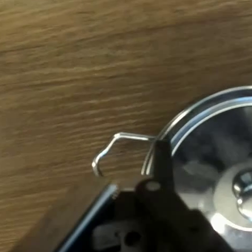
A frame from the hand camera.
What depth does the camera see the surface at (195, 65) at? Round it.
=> ~19 cm
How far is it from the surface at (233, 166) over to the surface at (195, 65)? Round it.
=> ~5 cm
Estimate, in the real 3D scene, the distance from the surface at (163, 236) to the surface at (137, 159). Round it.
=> ~11 cm
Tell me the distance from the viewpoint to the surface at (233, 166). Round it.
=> ~18 cm
